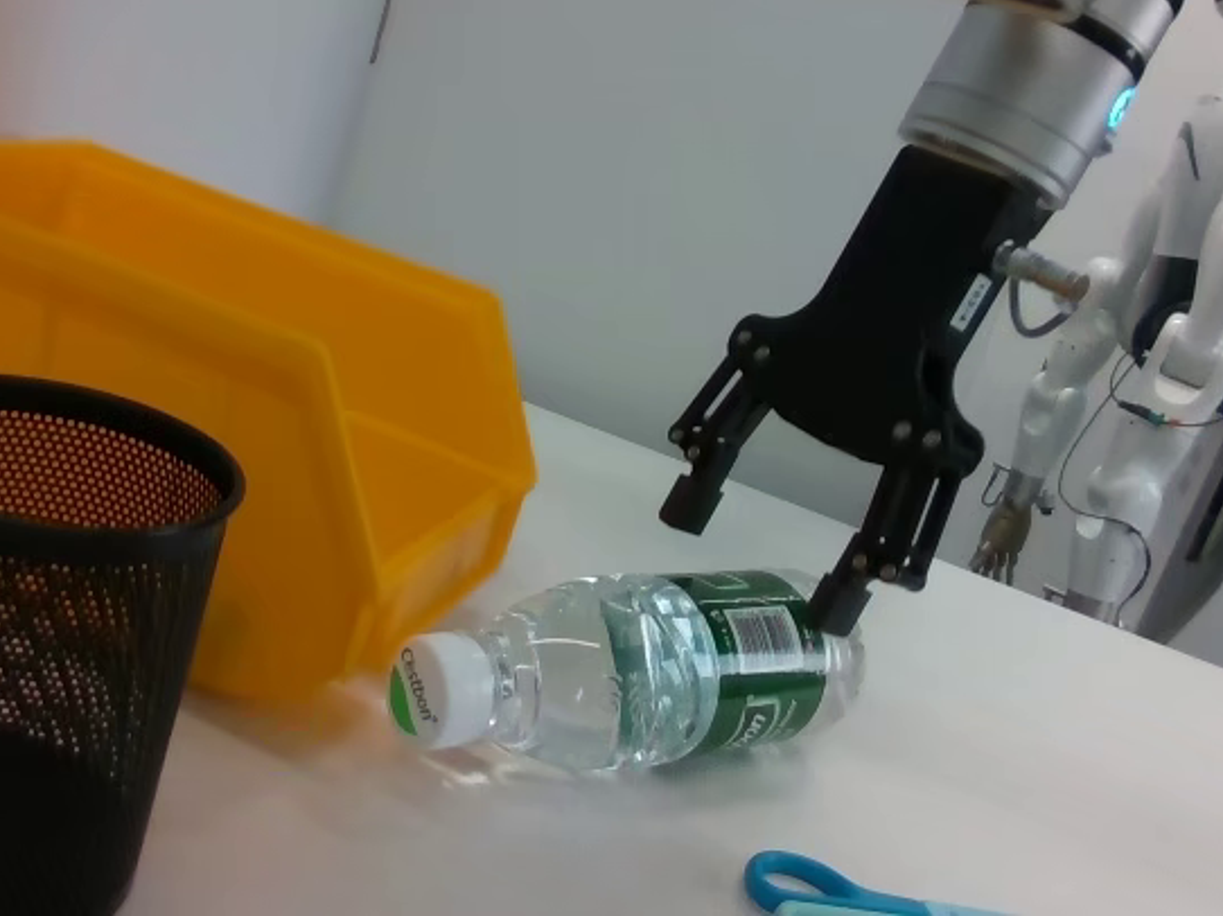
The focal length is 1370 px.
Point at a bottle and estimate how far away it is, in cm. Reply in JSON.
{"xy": [626, 675], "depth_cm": 41.7}
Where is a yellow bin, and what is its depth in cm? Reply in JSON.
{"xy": [145, 353], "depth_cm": 38.8}
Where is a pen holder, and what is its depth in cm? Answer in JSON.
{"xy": [7, 623], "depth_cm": 27.1}
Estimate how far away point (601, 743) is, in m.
0.417
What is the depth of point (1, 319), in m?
0.407
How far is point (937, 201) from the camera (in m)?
0.419
